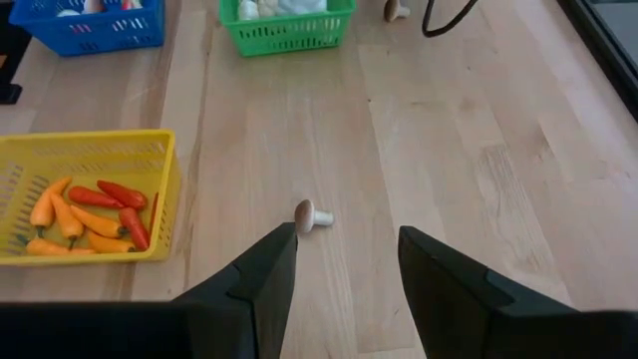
The small mushroom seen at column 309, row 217 and the yellow basket seen at column 127, row 158 differ in distance from the gripper's fingertips, and the farther object is the yellow basket.
from the camera's view, the blue basket seen at column 118, row 29 is, relative to the small mushroom, on the left.
The vertical direction in the picture that takes the yellow basket seen at column 127, row 158 to the blue basket seen at column 118, row 29 is up.
